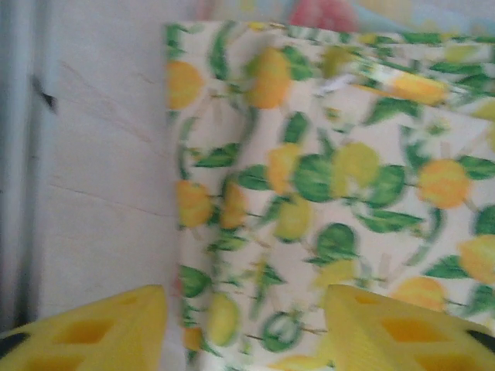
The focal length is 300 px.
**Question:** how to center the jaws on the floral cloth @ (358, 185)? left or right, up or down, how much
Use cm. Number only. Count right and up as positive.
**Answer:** (5.0, 1.4)

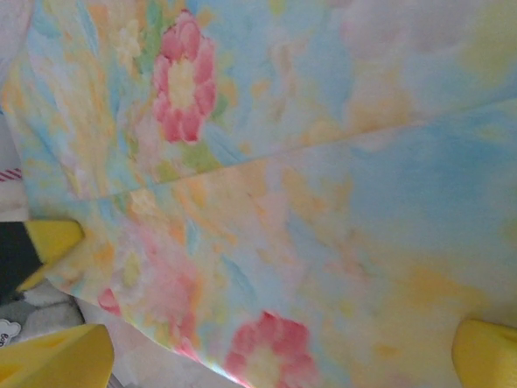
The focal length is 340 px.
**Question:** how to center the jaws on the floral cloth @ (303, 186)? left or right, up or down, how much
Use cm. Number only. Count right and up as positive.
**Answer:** (0.8, 2.7)

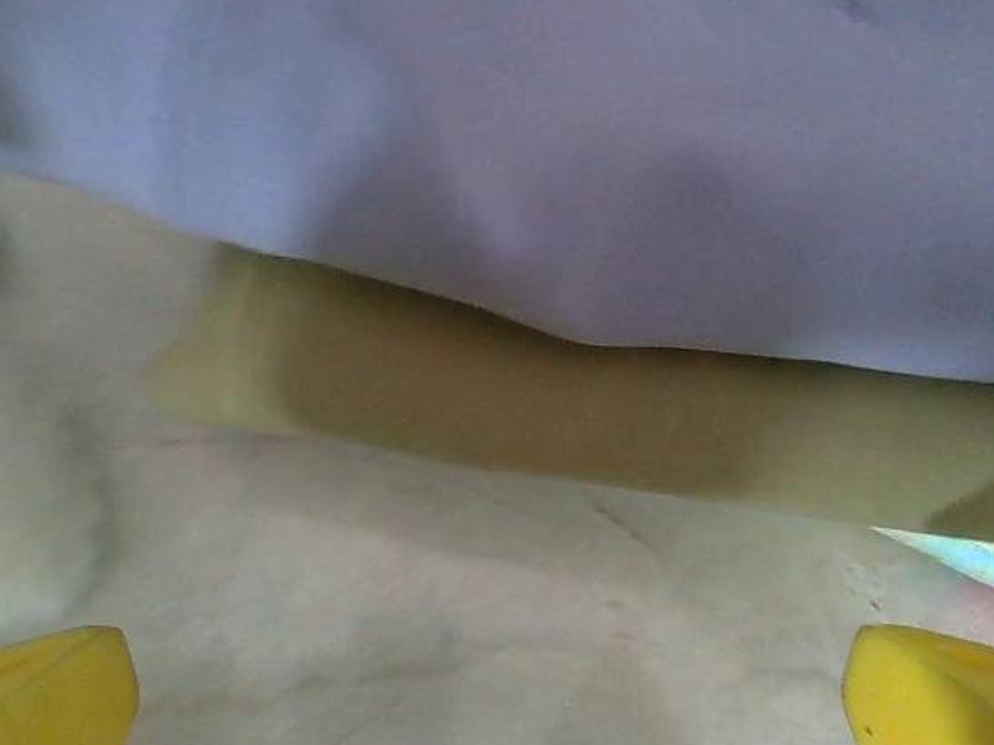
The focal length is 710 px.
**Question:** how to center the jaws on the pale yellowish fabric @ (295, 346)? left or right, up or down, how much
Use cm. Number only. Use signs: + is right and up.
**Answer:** (-2.8, 3.4)

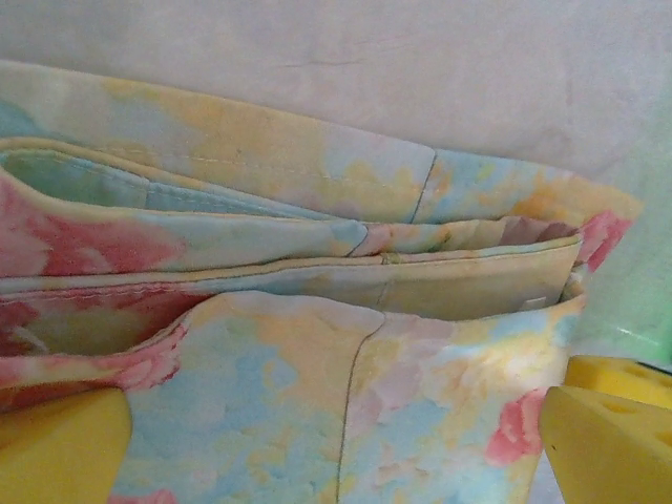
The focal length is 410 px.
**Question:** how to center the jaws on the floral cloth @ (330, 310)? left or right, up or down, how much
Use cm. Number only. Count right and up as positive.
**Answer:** (-0.1, 1.5)

